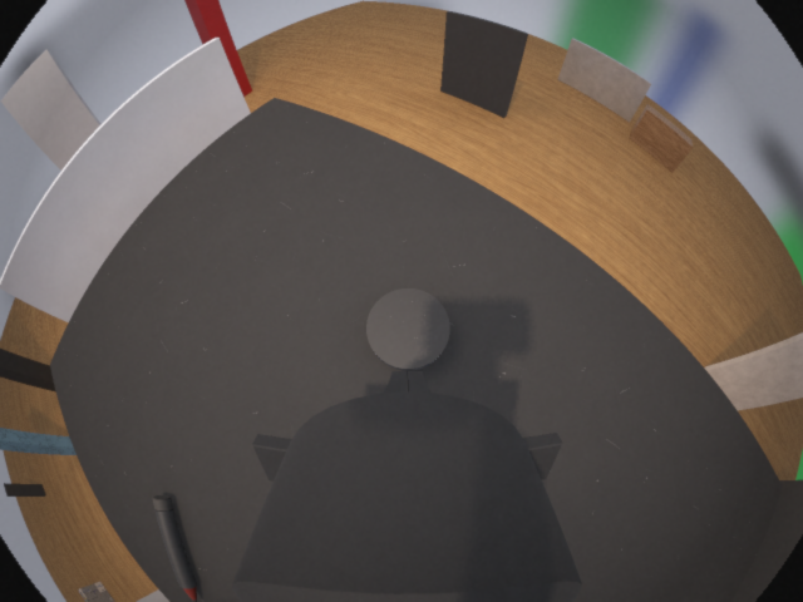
As seen by the hand camera, should the hand move up or down to line up on the point at (380, 159)? Format: JSON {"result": "up"}
As seen by the hand camera, should the hand move up or down to line up on the point at (216, 144)? Format: JSON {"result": "up"}
Relative move from jaws to the point at (303, 310), in mm? Format: JSON Count right and up and forward as positive. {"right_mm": -77, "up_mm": 5, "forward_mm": 79}
Which way and how far, horizontally and vertically, to line the fingers up with the cap, in mm? Format: JSON Use signs: + is right and up. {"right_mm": 1, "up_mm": 0}
